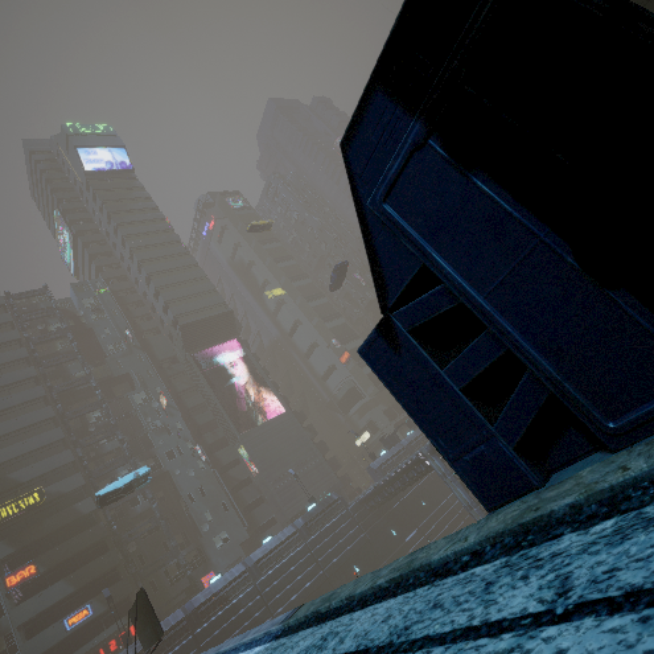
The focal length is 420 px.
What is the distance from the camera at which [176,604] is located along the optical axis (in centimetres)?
4262

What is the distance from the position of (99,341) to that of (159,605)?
3453 cm

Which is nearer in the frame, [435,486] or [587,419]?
[587,419]

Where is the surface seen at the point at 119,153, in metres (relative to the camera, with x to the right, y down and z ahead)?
(-38.90, -32.41, 76.75)

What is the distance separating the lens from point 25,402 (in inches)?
1862

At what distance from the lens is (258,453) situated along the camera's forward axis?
186ft

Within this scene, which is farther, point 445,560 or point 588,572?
point 445,560

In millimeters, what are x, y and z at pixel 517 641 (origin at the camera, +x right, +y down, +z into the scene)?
(474, 787, 1099)

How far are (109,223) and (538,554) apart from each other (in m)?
81.0

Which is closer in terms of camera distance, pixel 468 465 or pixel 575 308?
pixel 575 308

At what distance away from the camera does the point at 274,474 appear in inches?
2192

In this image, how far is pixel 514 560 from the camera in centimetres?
165

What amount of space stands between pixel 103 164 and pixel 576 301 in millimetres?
88699

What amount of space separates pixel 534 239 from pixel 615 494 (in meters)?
0.99

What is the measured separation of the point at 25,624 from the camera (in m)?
36.6

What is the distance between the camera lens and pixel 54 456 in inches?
1774

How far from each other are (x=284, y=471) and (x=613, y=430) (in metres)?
58.4

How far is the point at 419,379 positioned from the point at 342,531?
45.5m

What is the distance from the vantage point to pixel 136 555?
45.3m

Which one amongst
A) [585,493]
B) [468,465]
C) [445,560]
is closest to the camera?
[585,493]

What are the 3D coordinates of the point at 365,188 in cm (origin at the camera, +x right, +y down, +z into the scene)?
(21, -77, 234)

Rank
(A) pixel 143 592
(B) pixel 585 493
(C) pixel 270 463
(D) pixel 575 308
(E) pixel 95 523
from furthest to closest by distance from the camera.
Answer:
1. (C) pixel 270 463
2. (E) pixel 95 523
3. (A) pixel 143 592
4. (D) pixel 575 308
5. (B) pixel 585 493

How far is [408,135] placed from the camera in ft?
6.75
